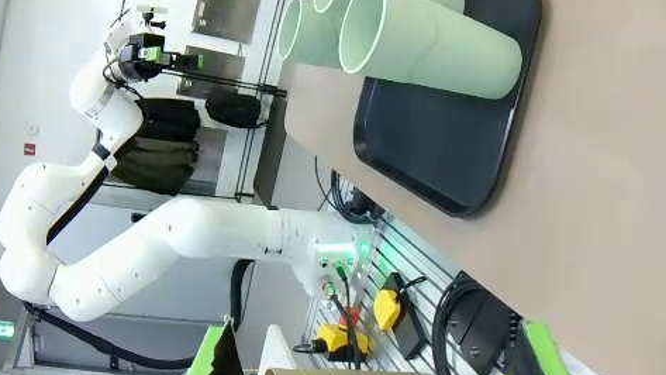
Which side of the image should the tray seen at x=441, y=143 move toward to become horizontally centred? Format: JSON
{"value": "left"}
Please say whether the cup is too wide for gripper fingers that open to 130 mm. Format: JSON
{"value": false}
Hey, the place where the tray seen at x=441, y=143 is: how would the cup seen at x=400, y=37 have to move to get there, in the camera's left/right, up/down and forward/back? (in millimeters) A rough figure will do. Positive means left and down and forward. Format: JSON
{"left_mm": -59, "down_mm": 68, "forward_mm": 178}
